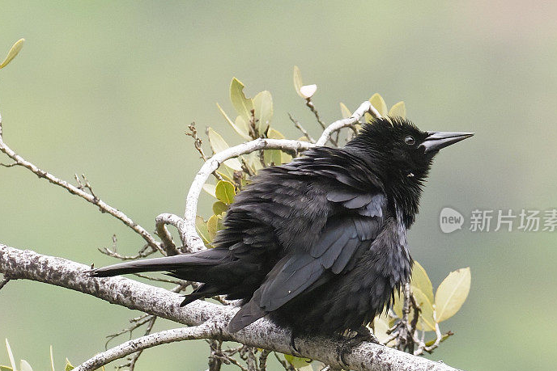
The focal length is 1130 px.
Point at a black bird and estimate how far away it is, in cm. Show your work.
Pixel: (316, 235)
Edge pixels: (183, 303), (471, 135)
Size in pixels = √((471 − 183)² + (303 − 135)²) = 333 px
Actual size ≈ 16.9 cm
Distance from the camera = focal length × actual size ÷ size in pixels = 1130 × 16.9 ÷ 333 = 57.3 cm
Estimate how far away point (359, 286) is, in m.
0.566
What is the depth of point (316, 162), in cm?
59.7
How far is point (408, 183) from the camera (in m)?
0.631
